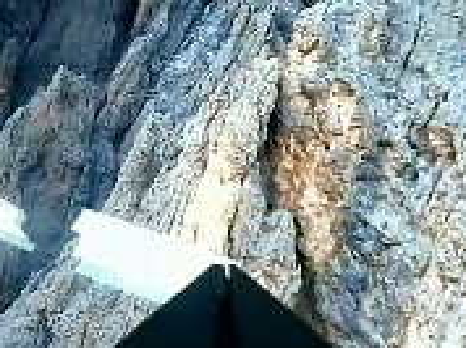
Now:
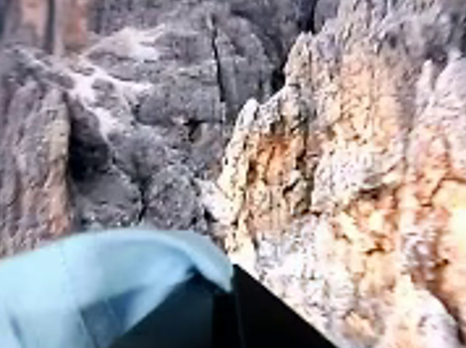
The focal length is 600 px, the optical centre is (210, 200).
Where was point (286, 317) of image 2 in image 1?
on the gripper
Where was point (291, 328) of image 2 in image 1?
on the gripper
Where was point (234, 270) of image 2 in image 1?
on the gripper
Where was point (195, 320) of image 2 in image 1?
on the gripper
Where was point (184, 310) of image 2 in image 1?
on the gripper
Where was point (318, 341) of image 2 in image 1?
on the gripper
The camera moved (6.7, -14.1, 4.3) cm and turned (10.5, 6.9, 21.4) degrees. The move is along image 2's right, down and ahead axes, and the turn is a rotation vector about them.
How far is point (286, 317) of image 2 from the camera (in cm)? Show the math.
Same point in image 1: it moves with the camera, so can't triangulate
Depth by eye ≈ 12.5 cm
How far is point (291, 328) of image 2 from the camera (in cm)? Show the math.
Same point in image 1: it moves with the camera, so can't triangulate
Depth by eye ≈ 11.9 cm
